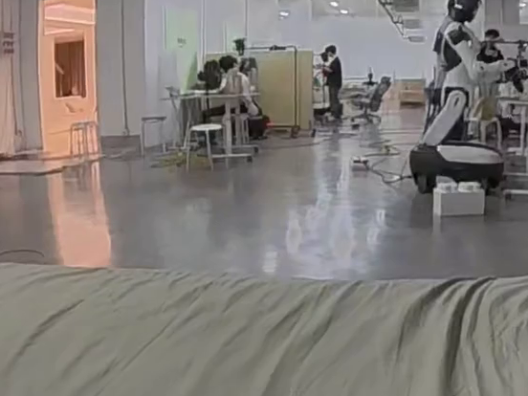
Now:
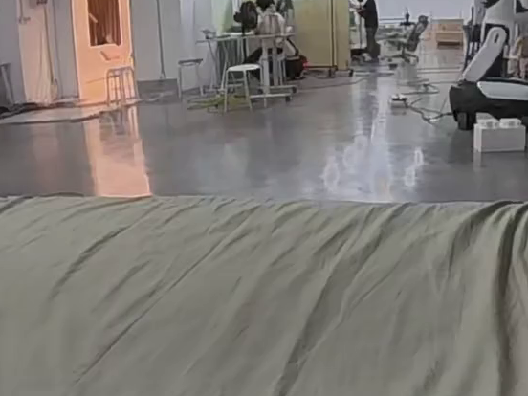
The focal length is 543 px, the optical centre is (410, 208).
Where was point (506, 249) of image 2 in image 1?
[454, 331]
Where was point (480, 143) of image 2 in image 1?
[440, 206]
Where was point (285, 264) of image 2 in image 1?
[236, 346]
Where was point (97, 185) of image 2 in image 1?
[58, 241]
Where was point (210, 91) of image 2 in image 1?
[173, 149]
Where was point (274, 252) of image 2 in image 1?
[226, 332]
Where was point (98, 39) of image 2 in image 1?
[63, 91]
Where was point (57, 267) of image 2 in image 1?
[14, 340]
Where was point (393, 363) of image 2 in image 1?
out of view
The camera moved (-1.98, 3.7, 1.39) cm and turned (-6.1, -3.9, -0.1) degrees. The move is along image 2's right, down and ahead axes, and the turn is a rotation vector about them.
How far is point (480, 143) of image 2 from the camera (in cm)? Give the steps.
In image 1: (440, 206)
Lens distortion: small
Without the rotation = (440, 206) rotated by (6.1, 3.9, 0.1) degrees = (478, 148)
Shift in y = 148 - 143 = 5 px, too small to triangulate
Estimated depth ≈ 345.0 cm
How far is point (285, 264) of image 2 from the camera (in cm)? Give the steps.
In image 1: (236, 346)
Lens distortion: too large to triangulate
Estimated depth ≈ 75.7 cm
